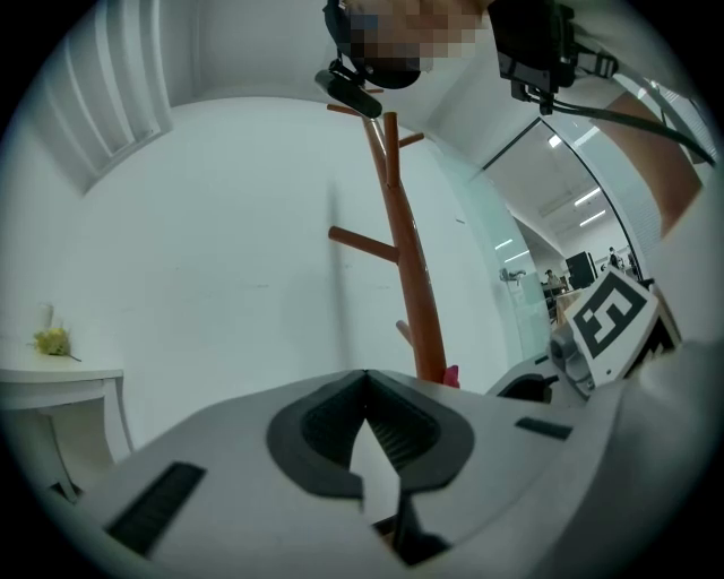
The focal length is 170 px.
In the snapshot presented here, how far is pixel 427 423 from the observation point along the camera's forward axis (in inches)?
2.22

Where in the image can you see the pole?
(407, 261)

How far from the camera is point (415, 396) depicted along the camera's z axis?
7.8 centimetres
